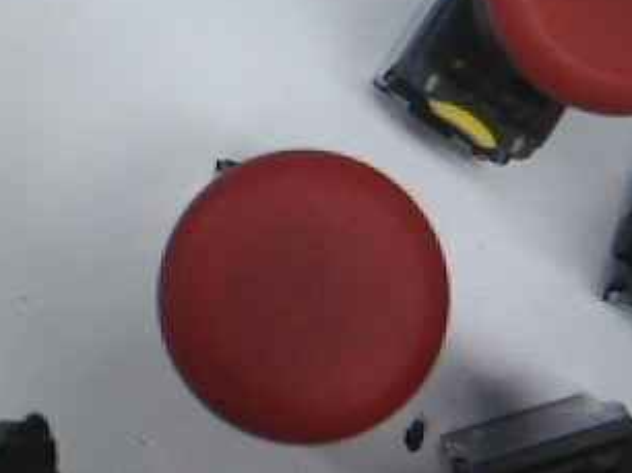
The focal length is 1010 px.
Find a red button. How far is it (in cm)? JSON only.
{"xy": [302, 290], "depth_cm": 13.0}
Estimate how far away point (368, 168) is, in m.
0.134
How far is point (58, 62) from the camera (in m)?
0.198
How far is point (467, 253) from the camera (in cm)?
21.2
